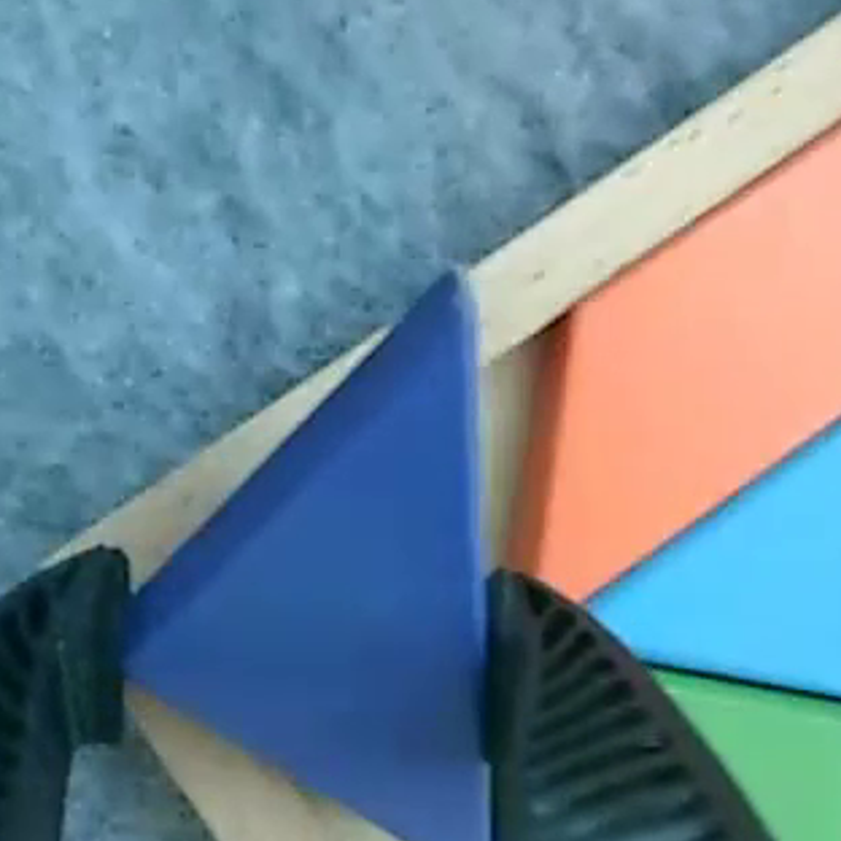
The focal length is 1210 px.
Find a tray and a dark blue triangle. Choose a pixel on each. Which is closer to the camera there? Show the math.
Tray: pixel (737, 152), depth ≈ 12.8 cm
Dark blue triangle: pixel (340, 583), depth ≈ 10.4 cm
Compare the depths: 10.4 < 12.8
Answer: dark blue triangle
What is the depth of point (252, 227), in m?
0.133
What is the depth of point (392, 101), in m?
0.135
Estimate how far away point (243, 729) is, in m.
0.110
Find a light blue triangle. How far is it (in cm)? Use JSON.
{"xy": [788, 570], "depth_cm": 12.4}
